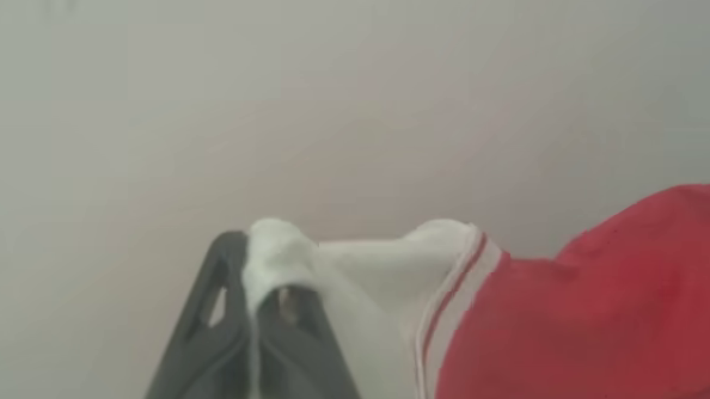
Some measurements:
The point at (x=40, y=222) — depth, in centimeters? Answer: about 32.3 cm
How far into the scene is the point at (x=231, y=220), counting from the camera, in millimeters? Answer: about 369 mm
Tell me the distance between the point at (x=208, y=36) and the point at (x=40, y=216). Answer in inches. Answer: about 5.7 in
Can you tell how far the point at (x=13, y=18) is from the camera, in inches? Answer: about 10.8 in
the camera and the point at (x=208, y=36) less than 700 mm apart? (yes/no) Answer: yes
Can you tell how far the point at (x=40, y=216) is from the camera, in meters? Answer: about 0.321 m
